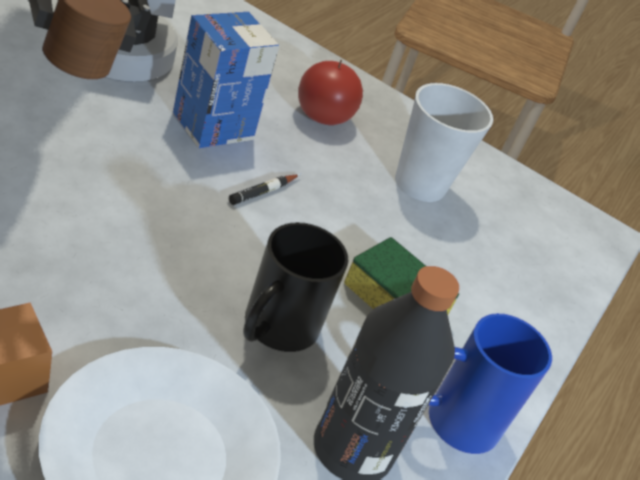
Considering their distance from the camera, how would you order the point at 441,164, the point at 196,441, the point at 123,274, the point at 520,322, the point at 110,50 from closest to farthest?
the point at 110,50 < the point at 196,441 < the point at 520,322 < the point at 123,274 < the point at 441,164

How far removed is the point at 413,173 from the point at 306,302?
0.292 meters

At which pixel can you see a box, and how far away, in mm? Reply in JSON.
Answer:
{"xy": [224, 78], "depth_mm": 903}

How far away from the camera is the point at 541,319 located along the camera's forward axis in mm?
902

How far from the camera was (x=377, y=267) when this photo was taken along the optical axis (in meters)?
0.836

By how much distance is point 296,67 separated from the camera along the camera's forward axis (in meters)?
1.131

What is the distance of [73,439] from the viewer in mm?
647

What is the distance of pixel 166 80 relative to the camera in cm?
103.2

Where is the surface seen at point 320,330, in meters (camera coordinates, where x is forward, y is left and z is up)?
(0.787, 0.000, -0.081)

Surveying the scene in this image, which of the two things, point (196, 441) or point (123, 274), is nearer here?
point (196, 441)

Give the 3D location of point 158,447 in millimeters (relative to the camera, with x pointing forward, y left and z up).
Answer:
(669, 123, -158)

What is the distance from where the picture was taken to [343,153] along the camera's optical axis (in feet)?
3.349

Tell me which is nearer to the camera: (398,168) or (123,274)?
(123,274)

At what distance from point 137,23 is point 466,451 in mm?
437

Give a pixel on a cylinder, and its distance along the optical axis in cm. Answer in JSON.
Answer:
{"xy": [86, 36], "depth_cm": 52.4}

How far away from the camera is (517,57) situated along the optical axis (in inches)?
89.76

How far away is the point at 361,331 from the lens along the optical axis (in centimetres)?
63.3

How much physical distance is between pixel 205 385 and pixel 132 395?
2.29 inches

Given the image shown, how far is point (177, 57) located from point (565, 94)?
2.407m
